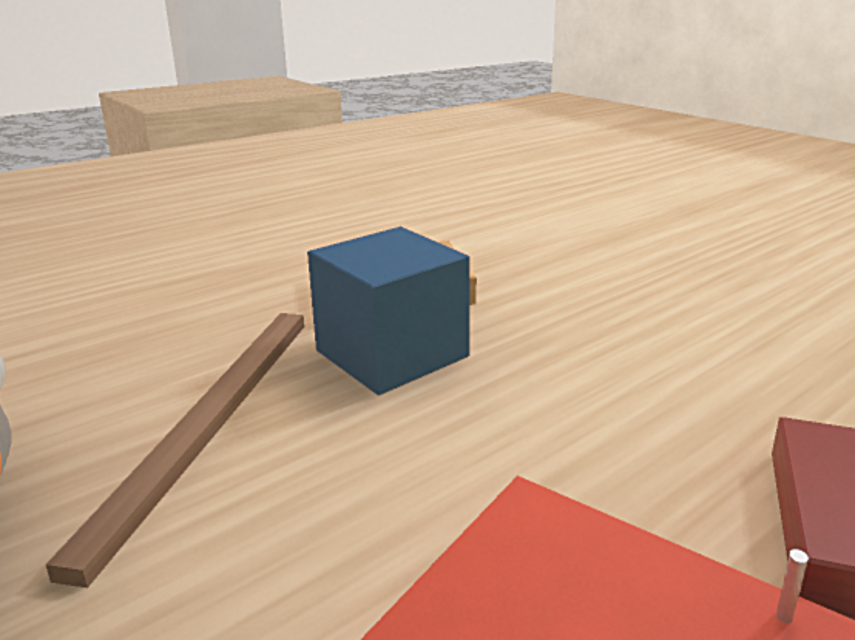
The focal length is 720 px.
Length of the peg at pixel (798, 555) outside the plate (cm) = 2.0
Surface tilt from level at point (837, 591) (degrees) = 90
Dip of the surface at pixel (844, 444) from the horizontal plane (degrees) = 0
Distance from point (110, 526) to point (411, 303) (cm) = 12.6
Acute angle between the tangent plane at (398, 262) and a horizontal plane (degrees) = 0
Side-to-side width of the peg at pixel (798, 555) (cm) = 0.4
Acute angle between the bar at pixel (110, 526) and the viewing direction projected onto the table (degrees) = 13
